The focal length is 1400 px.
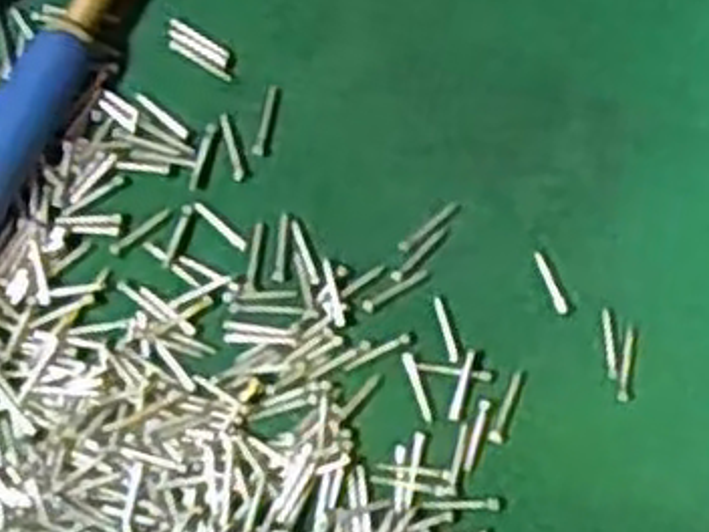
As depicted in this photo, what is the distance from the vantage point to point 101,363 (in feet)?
0.755

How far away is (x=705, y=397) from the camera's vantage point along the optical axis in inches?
9.19

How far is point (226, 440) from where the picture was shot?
228 mm

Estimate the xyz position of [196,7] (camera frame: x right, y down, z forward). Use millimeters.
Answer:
(-28, -46, 245)

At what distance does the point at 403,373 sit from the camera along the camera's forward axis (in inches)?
9.16

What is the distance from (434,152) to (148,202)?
0.050 metres

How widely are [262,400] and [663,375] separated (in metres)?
0.067

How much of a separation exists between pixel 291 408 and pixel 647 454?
0.193 ft

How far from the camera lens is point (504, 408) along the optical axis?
232mm

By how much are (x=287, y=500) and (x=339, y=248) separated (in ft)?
0.141

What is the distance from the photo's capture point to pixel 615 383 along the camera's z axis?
0.232 meters

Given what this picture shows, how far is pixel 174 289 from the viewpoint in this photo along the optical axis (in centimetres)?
23.4

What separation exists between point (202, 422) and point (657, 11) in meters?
0.107

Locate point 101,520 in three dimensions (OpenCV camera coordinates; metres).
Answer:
(-0.041, 0.041, 0.225)

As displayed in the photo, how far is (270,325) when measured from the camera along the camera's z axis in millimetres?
233

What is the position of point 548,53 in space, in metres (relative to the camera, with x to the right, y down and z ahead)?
(0.034, -0.037, 0.246)

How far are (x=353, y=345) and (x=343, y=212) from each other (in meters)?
0.023

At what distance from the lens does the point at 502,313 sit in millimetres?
235
